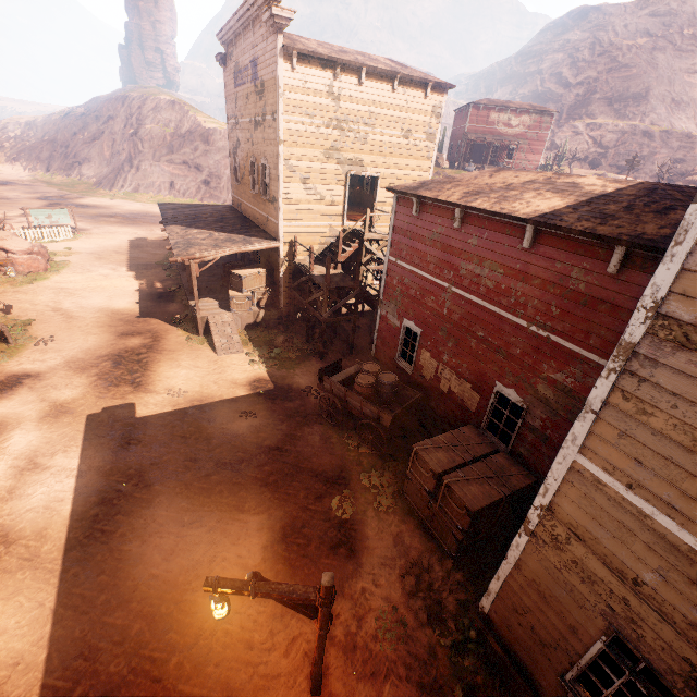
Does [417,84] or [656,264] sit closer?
[656,264]

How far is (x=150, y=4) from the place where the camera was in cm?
6650

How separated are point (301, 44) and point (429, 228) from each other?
963 centimetres

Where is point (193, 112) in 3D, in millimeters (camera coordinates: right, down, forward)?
(-24576, -37338, 55188)

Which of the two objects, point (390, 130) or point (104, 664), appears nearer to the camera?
point (104, 664)

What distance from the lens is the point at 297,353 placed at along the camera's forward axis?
1552 cm

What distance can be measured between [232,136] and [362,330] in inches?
547

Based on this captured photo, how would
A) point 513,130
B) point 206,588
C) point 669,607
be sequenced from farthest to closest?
point 513,130 → point 206,588 → point 669,607

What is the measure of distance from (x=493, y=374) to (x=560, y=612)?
505 centimetres

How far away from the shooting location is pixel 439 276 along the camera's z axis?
9.95m

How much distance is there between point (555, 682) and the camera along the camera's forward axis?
5039mm

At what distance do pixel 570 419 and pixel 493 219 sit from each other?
4709 millimetres

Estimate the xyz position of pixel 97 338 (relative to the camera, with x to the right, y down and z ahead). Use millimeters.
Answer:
(-10957, -452, 15211)

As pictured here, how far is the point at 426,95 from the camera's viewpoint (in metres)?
15.7

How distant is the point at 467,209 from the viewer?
8.42m

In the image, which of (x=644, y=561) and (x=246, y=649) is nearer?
(x=644, y=561)

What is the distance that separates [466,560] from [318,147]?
1549cm

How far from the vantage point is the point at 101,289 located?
783 inches

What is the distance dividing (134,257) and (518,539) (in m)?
28.8

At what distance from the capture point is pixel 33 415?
35.6ft

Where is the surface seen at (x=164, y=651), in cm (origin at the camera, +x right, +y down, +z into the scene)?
(-326, 539, 619)

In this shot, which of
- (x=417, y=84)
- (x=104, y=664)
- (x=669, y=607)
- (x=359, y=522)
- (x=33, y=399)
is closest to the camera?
(x=669, y=607)

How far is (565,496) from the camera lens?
4.45 meters
